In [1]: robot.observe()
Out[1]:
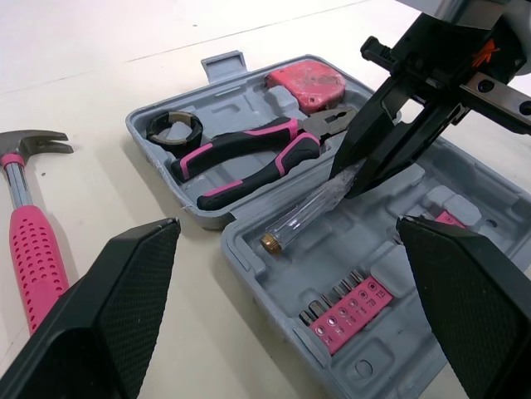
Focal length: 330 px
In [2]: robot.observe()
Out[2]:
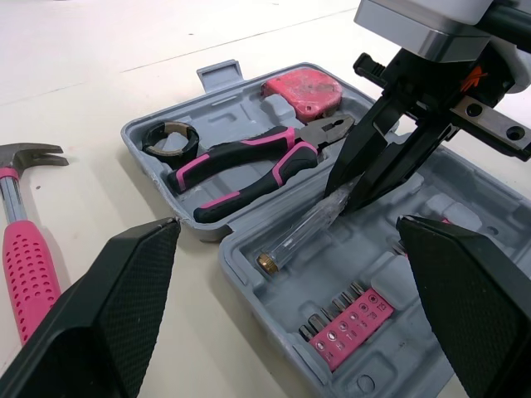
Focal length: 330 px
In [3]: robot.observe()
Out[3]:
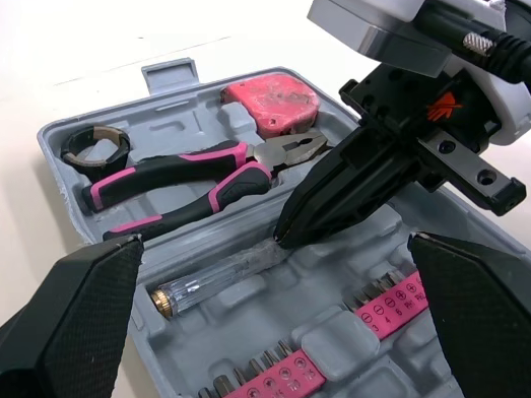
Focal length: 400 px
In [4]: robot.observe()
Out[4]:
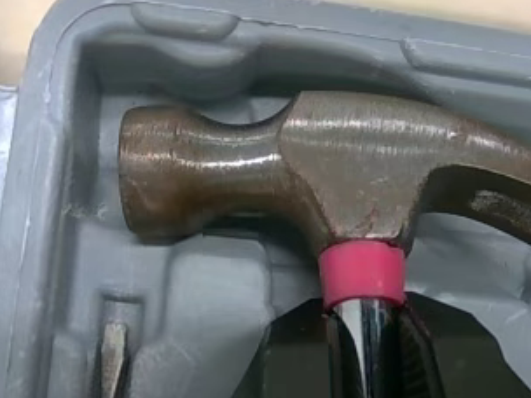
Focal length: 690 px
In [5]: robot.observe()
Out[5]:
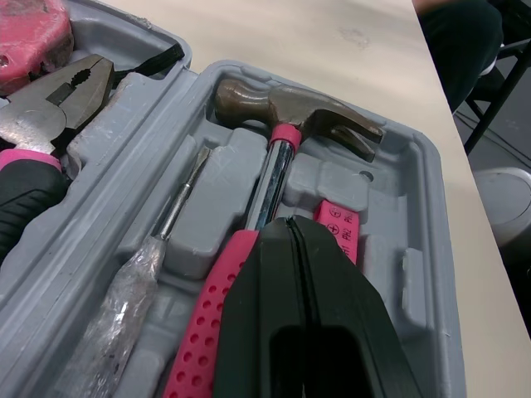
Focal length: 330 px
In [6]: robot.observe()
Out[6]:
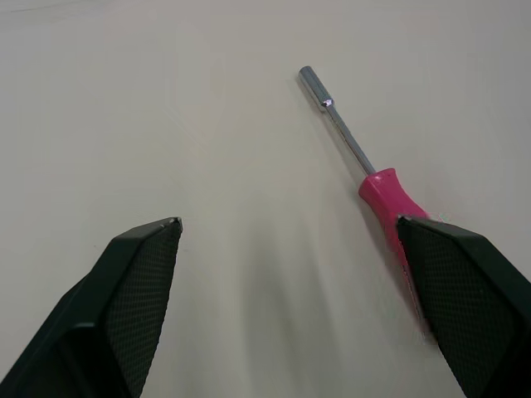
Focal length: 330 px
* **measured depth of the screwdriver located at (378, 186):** 0.161 metres.
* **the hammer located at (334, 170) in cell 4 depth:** 0.098 metres.
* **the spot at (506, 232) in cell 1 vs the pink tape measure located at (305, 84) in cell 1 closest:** The spot at (506, 232) in cell 1.
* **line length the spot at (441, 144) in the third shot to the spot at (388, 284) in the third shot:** 0.069 metres.
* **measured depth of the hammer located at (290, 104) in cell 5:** 0.144 metres.
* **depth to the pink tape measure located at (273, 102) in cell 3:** 0.280 metres.
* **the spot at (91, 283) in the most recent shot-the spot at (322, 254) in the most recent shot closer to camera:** The spot at (91, 283) in the most recent shot.
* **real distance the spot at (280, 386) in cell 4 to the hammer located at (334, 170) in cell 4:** 0.037 metres.
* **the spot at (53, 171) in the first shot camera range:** 0.223 metres.
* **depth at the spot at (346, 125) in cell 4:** 0.099 metres.
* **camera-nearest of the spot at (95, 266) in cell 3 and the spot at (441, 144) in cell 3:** The spot at (95, 266) in cell 3.
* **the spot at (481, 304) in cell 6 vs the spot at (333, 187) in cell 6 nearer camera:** The spot at (481, 304) in cell 6.
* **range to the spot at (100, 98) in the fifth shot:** 0.125 metres.
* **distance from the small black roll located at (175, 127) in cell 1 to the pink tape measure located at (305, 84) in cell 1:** 0.116 metres.
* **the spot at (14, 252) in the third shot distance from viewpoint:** 0.191 metres.
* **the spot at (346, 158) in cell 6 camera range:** 0.183 metres.
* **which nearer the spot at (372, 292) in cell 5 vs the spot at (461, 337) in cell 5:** The spot at (372, 292) in cell 5.
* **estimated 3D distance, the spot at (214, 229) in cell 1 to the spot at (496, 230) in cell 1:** 0.178 metres.
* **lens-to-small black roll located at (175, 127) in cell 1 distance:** 0.246 metres.
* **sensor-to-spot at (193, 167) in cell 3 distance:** 0.229 metres.
